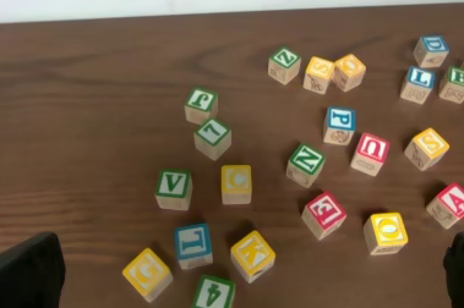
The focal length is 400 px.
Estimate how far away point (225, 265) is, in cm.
37.6
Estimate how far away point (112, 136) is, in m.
0.46
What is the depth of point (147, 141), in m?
0.45
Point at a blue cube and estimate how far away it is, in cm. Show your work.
Position in the image: (194, 245)
Edges: (190, 225), (196, 266)
Size in the image = sqrt((196 - 190)**2 + (266 - 225)**2) = 41 px
Actual size ~ 3.7 cm
Distance = focal length * actual size / size in the image = 400 * 3.7 / 41 = 36.1 cm
